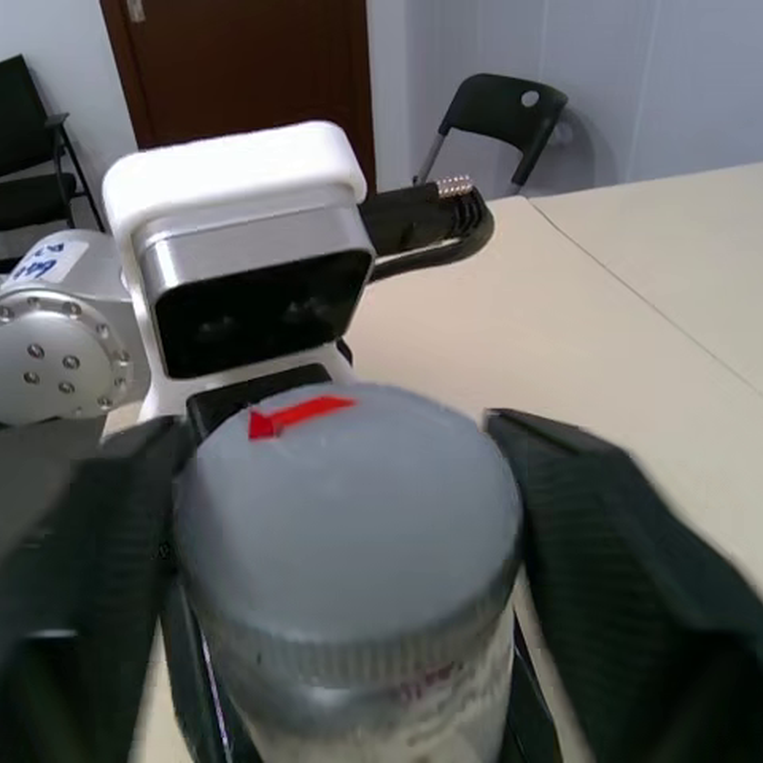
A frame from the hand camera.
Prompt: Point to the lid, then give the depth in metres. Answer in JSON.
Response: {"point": [347, 518], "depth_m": 0.077}

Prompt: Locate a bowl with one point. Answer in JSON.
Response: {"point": null}

